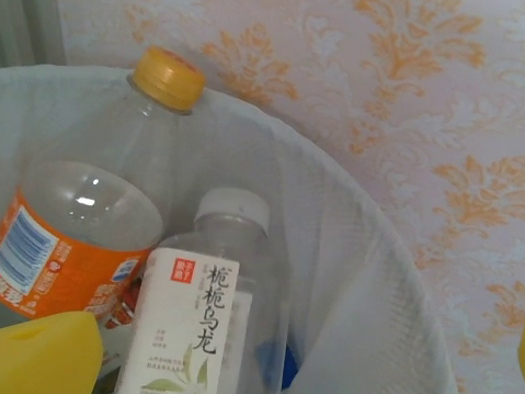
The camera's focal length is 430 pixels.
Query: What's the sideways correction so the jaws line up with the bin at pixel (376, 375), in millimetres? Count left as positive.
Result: -27
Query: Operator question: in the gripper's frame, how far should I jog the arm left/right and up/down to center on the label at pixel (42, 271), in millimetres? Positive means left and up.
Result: [+119, -50]
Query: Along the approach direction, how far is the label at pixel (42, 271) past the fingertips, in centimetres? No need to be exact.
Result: 8
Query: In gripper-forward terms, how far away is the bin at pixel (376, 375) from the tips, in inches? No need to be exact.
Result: 2
